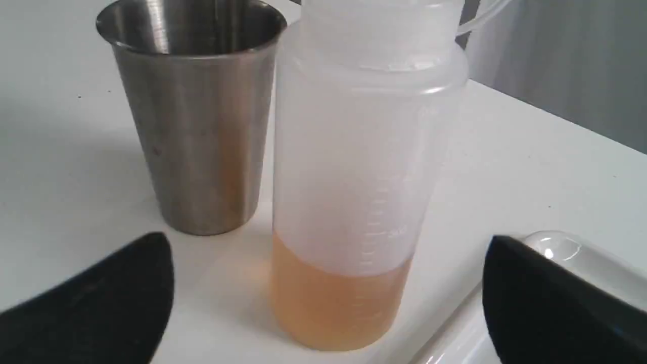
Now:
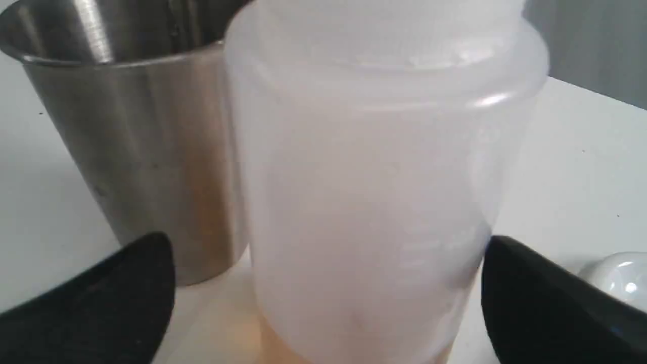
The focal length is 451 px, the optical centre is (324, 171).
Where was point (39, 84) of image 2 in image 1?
[127, 67]
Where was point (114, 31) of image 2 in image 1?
[172, 33]
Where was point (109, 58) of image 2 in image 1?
[166, 53]
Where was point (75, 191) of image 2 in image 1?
[117, 158]
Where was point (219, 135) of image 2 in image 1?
[247, 116]
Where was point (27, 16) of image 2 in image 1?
[118, 15]
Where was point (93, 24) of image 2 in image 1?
[158, 25]
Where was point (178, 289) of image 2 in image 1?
[200, 238]
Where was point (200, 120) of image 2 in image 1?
[236, 102]
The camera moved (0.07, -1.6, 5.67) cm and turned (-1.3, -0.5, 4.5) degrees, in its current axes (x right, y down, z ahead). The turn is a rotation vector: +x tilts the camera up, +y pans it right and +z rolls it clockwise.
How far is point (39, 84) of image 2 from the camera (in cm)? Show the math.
Match in image 1: (127, 67)
Lens distortion: small
With the camera's turn undone = (127, 67) rotated by (1.3, 0.5, -4.5) degrees = (123, 72)
Shift in x = 123 − 39 = 84 px
Pixels from centre = 123 − 324 = -201 px
Depth = (focal length × move right − pixels from centre × move ahead) / shift = (451 × 0.07 − (-201) × 5.67) / 84 = (31.57 − (-1139.67)) / 84 = 1171.24 / 84 = 13.9 cm
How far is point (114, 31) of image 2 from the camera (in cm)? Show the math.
Match in image 1: (172, 33)
Lens distortion: small
With the camera's turn undone = (172, 33) rotated by (1.3, 0.5, -4.5) degrees = (165, 34)
Shift in x = 165 − 114 = 51 px
Pixels from centre = 165 − 324 = -159 px
Depth = (focal length × move right − pixels from centre × move ahead) / shift = (451 × 0.07 − (-159) × 5.67) / 51 = (31.57 − (-901.53)) / 51 = 933.1 / 51 = 18.3 cm
